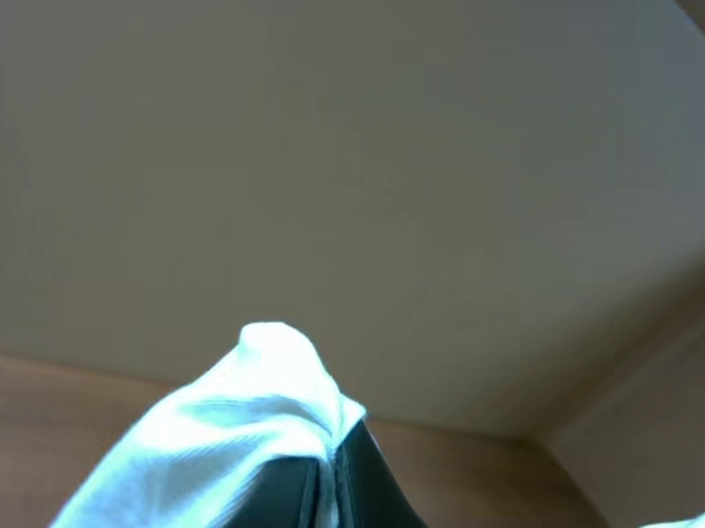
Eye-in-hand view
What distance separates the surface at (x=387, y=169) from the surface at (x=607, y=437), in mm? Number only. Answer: 823
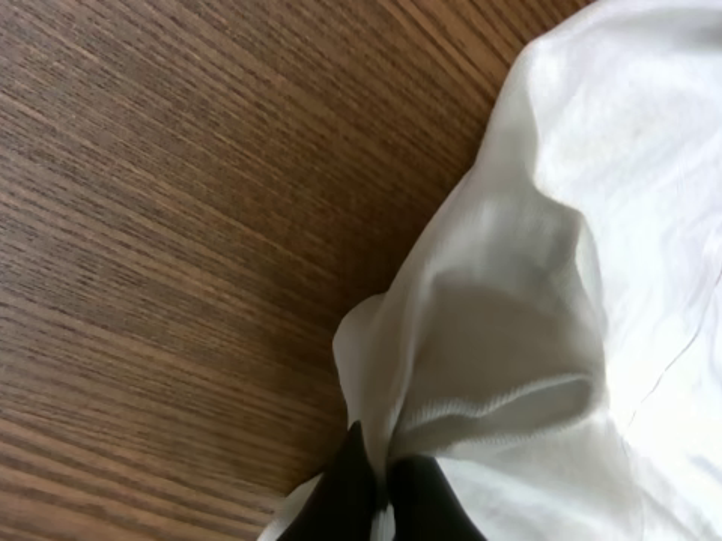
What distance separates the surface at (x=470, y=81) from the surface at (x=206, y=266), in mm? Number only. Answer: 74
